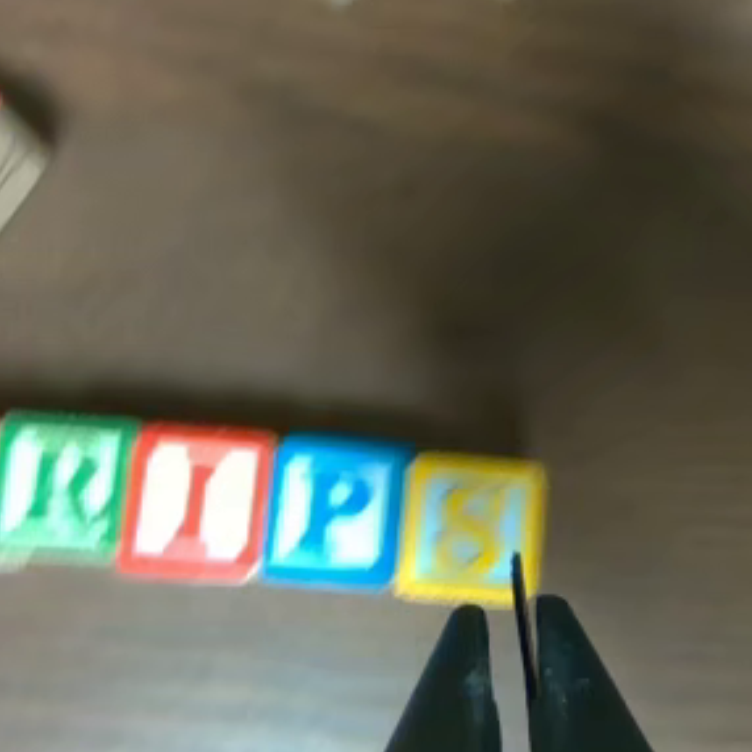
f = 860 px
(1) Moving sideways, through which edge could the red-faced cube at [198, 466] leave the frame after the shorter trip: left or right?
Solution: left
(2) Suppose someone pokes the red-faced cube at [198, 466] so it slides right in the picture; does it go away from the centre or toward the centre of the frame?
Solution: toward the centre
